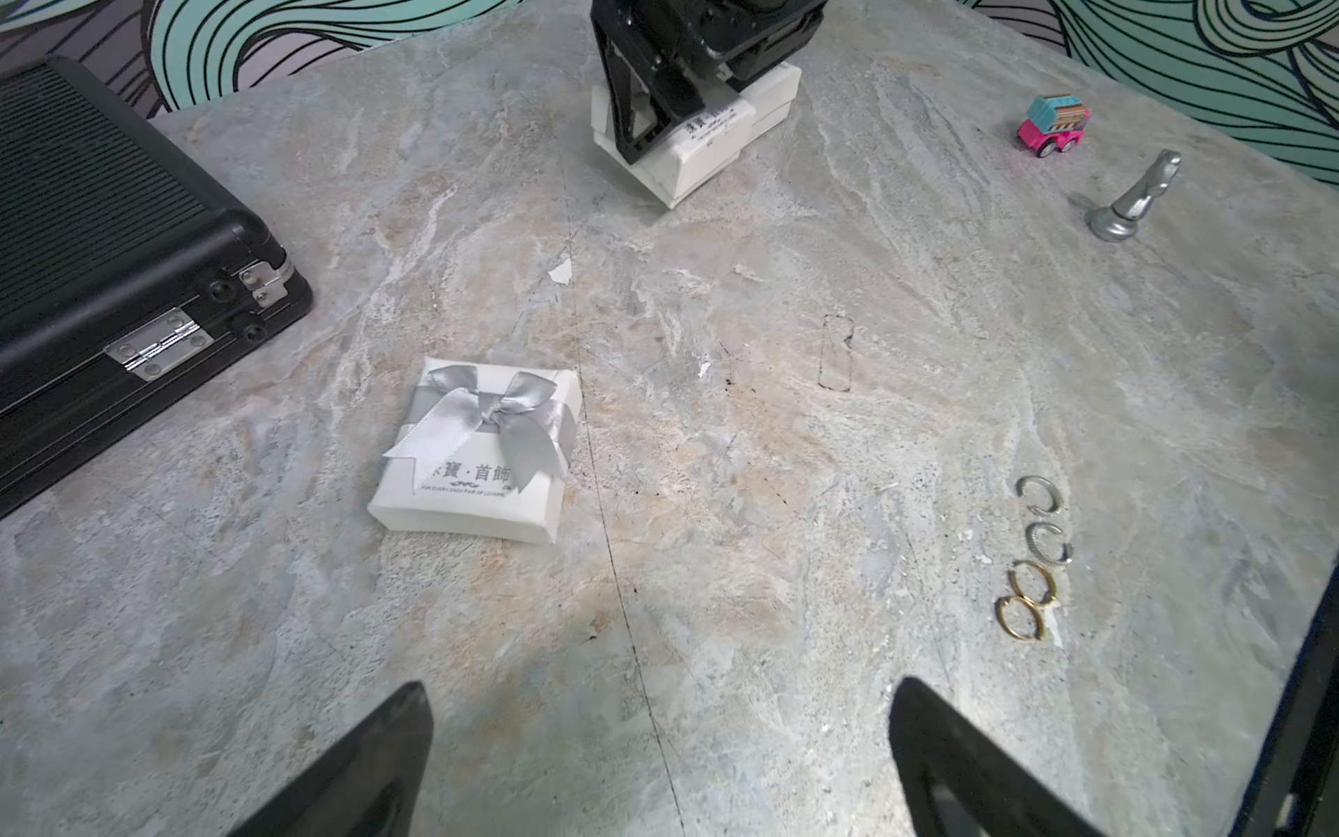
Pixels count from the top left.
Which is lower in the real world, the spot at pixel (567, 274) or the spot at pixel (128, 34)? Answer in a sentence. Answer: The one that's lower is the spot at pixel (567, 274).
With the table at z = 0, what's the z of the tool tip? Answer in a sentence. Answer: To bring its tips level with the table, the hand must descend 0.117 meters.
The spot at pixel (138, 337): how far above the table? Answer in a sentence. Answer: Measured up from the table, the spot at pixel (138, 337) is at 0.042 meters.
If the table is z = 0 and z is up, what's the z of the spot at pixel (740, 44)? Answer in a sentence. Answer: Relative to the table, the height of the spot at pixel (740, 44) is 0.120 meters.
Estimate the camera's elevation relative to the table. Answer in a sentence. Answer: The lens's height over the table is 0.225 meters.
